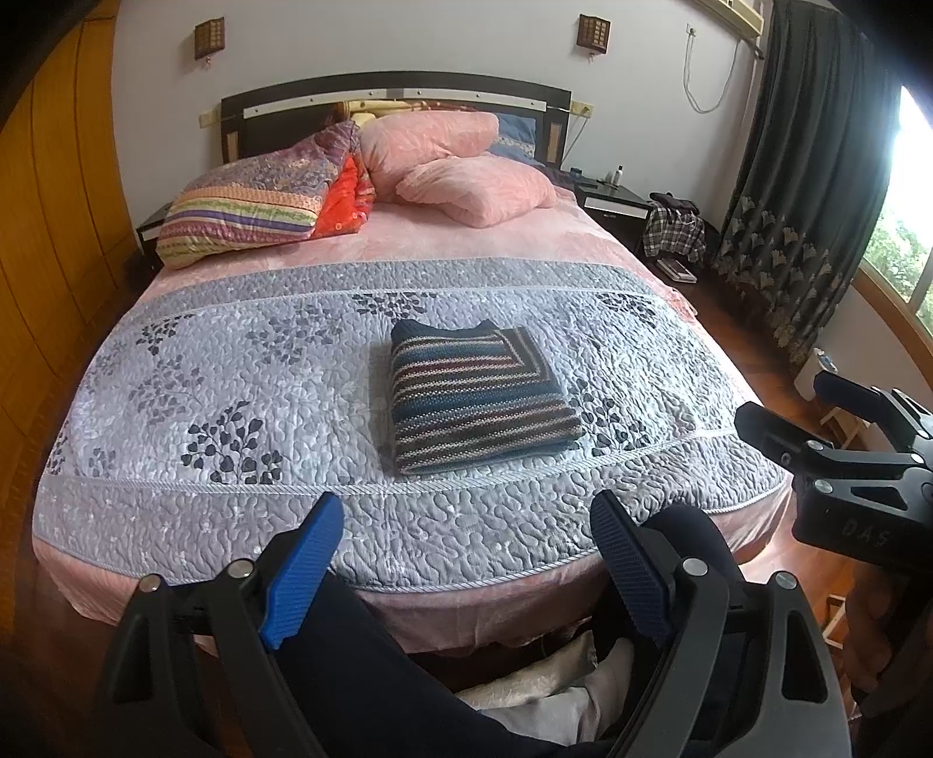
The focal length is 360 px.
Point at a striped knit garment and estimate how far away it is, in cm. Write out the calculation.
Position in the image: (474, 396)
Endpoints: (390, 400), (554, 373)
Apparent span = sqrt((554 - 390)^2 + (400 - 373)^2) = 166 px
Real span ≈ 26.1 cm
Depth = focal length * real span / apparent span = 360 * 26.1 / 166 = 56.6 cm
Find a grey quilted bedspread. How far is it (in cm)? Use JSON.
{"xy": [234, 372], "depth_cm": 57.3}
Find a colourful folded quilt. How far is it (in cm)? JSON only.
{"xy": [258, 205], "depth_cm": 75.8}
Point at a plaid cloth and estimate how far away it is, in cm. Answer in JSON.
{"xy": [677, 231], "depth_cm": 191.3}
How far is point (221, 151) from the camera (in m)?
1.292
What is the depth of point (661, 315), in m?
0.857
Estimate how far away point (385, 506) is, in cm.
45.4
